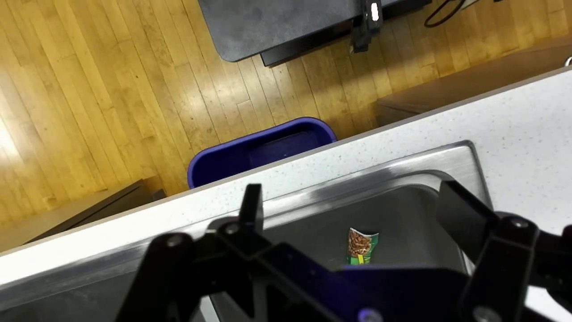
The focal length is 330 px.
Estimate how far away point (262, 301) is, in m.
0.095
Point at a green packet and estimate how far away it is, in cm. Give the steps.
Pixel: (362, 242)
Opposite edges: (348, 245), (372, 250)
Size in pixels = √((372 - 348)² + (250 - 245)²) = 25 px
Real size ≈ 4.2 cm
Distance from the camera = focal length · real size / size in pixels = 330 · 4.2 / 25 = 55.4 cm
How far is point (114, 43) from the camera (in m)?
1.275
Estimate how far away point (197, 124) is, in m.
1.321
